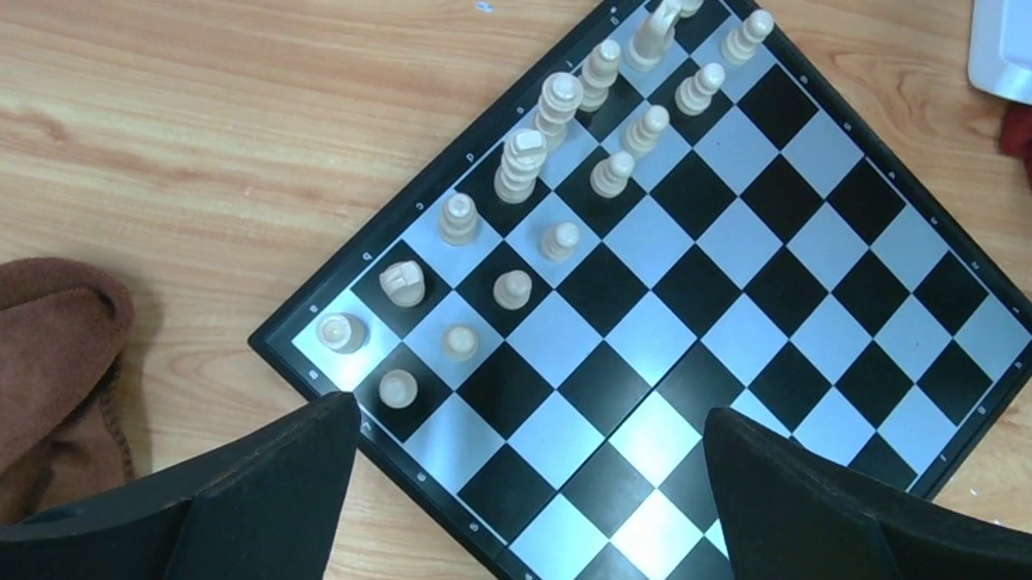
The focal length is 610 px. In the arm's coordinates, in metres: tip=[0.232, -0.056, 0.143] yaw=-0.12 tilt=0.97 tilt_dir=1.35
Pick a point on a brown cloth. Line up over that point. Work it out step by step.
Brown cloth: at (10, 376)
Spot straight below the gripper: (493, 404)
Offset right in the picture ~ -0.183 m
Offset up in the picture ~ 0.007 m
Picture right, in the arm's axes = (cos(yaw), sin(yaw)) = (cos(-0.12), sin(-0.12)) = (0.993, -0.120)
Picture up, in the arm's axes = (-sin(yaw), cos(yaw)) = (0.120, 0.993)
Move = offset right * picture right + offset up * picture up = -0.183 * (0.993, -0.120) + 0.007 * (0.120, 0.993) = (-0.181, 0.029) m
Target = tip + move = (0.232, -0.056) + (-0.181, 0.029) = (0.051, -0.027) m
Distance to move = sqrt((-0.181)**2 + 0.029**2) = 0.183 m
Lined up to begin with (within 0.02 m)? 0.183 >= 0.02, so no
